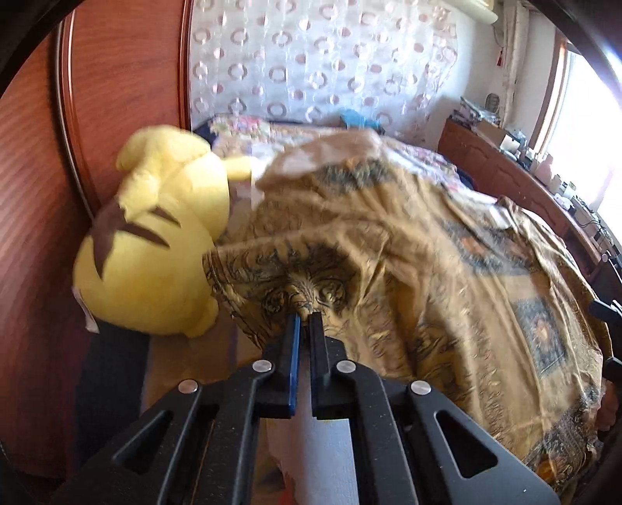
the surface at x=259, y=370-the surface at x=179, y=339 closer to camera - the surface at x=259, y=370
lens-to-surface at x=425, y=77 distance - 132 cm
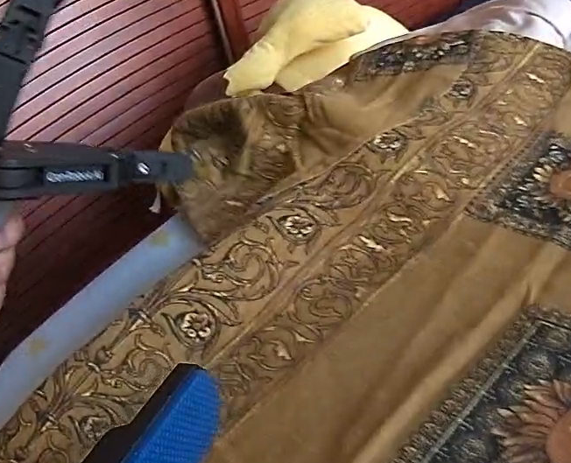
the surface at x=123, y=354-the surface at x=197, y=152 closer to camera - the surface at x=123, y=354
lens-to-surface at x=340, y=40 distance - 63 cm
